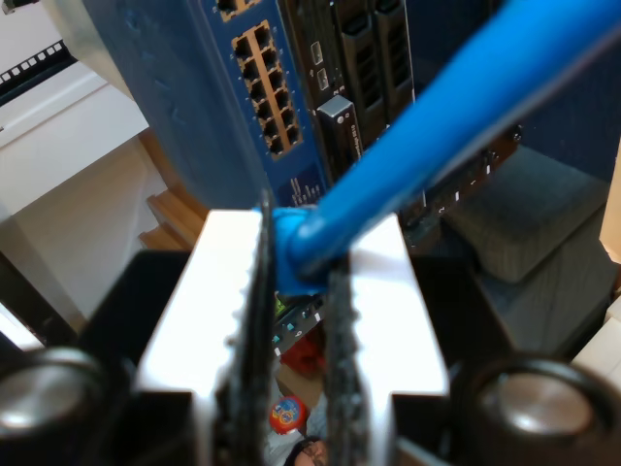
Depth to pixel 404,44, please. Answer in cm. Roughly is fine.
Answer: 39 centimetres
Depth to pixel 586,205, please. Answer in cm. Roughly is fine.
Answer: 116 centimetres
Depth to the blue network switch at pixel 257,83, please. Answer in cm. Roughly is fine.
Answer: 35 centimetres
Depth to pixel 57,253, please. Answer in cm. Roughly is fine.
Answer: 332 centimetres
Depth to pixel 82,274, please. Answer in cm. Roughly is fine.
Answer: 350 centimetres
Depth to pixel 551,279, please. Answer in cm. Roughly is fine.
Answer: 126 centimetres
